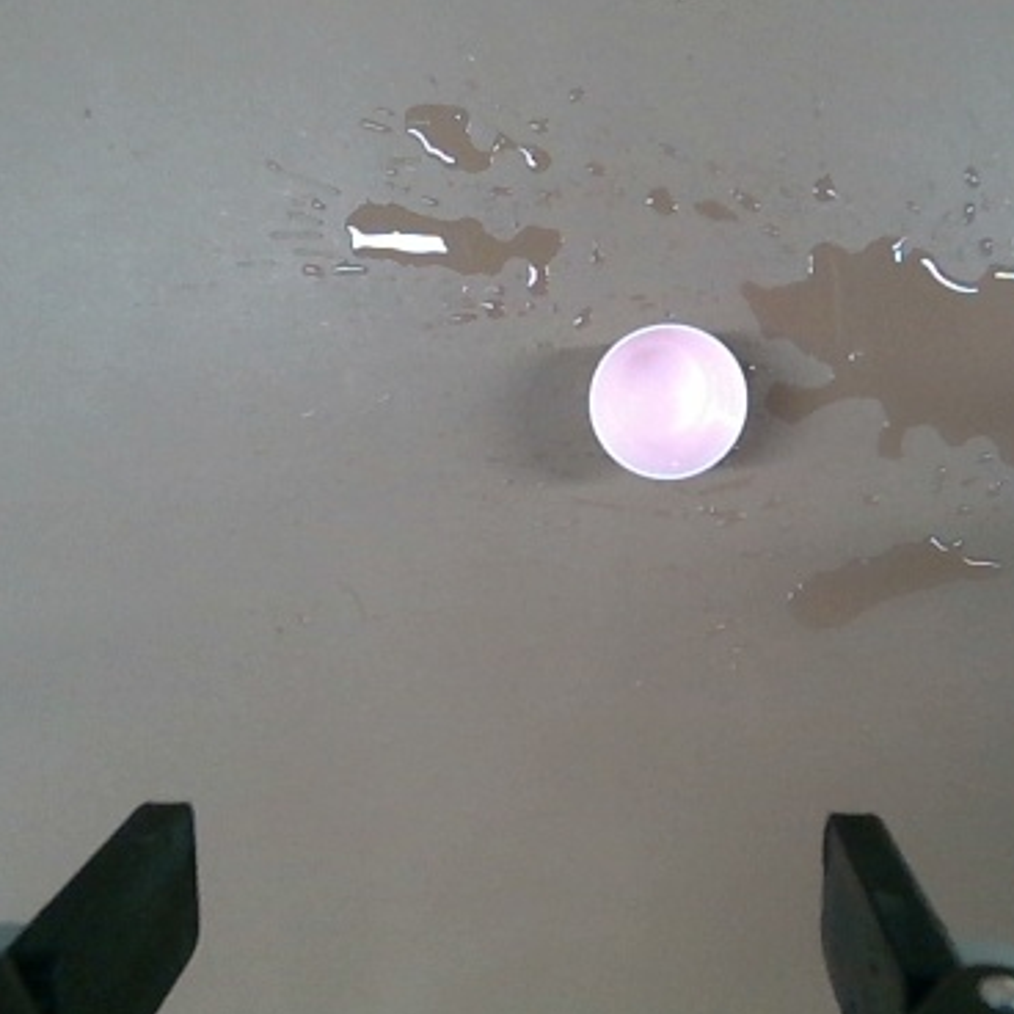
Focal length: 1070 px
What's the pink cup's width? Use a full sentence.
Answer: The pink cup is roughly 76 millimetres across.
